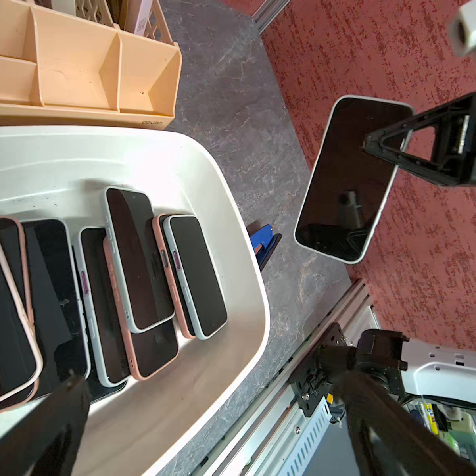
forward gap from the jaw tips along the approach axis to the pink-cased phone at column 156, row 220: 24 cm
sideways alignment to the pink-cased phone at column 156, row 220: left by 7 cm
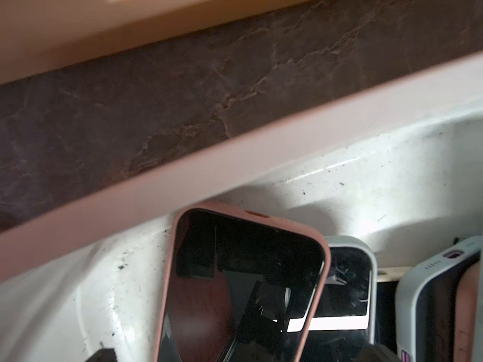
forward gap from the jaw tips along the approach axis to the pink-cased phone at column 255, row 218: 4 cm
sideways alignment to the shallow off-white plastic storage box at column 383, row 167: right by 7 cm
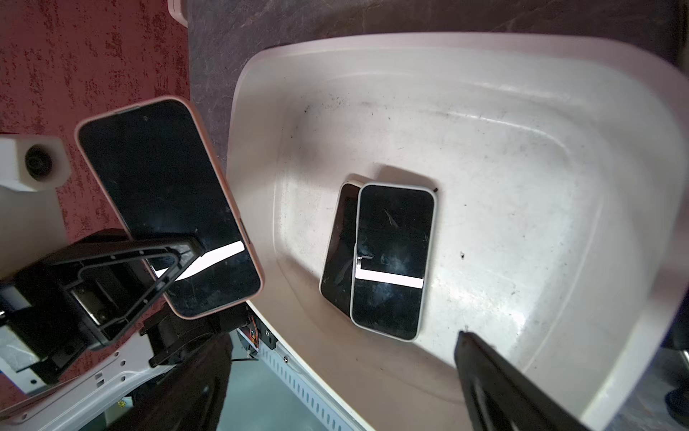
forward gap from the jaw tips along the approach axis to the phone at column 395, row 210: 15 cm
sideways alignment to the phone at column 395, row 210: right by 5 cm
